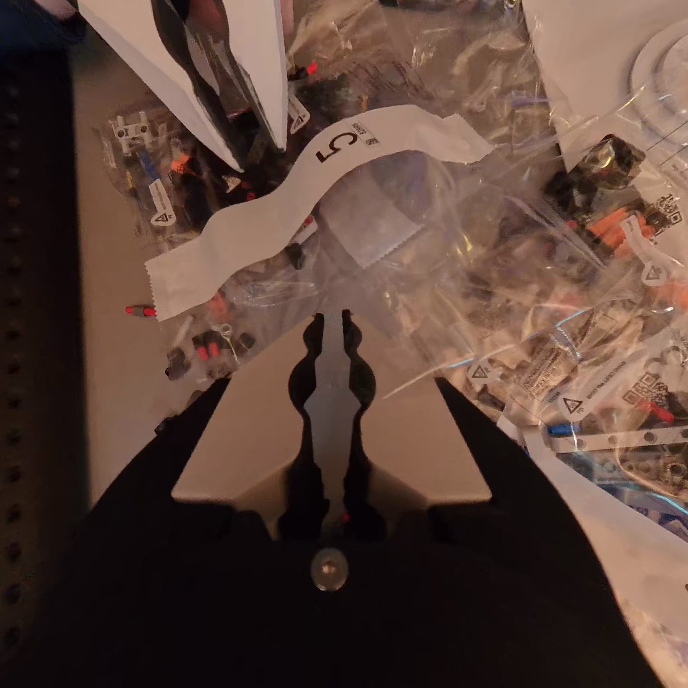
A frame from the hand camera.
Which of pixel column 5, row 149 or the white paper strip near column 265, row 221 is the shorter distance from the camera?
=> The white paper strip near column 265, row 221
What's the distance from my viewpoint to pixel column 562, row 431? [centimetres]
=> Approx. 17 centimetres
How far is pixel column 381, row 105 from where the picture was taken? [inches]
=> Approx. 8 inches
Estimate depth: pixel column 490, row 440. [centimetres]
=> Approx. 8 centimetres
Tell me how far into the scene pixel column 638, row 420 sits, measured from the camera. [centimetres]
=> Approx. 16 centimetres
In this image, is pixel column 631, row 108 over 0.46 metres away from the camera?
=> No
